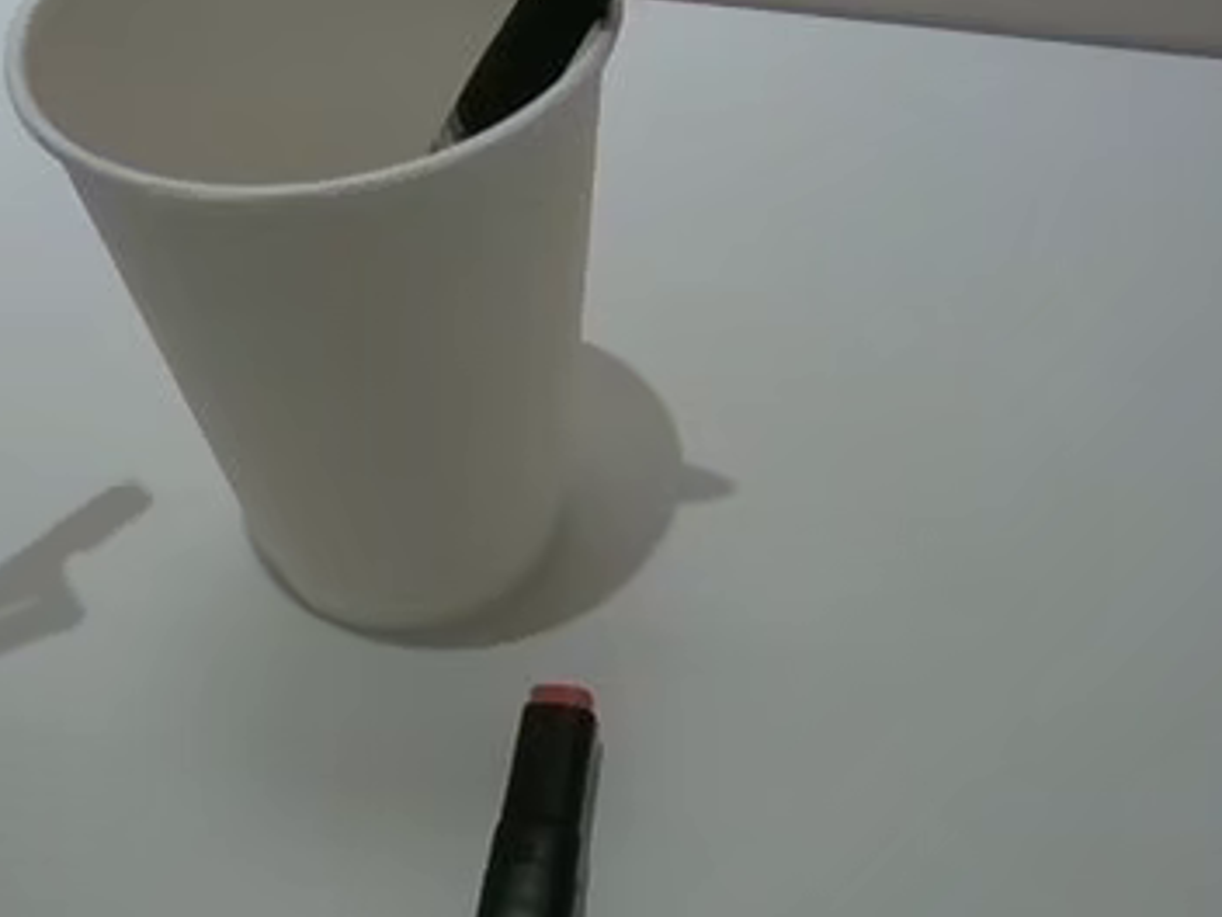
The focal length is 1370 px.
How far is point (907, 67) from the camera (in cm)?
36.9
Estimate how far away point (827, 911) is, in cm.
23.7
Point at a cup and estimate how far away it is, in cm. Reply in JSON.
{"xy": [241, 64], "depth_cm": 23.4}
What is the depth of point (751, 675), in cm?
26.5
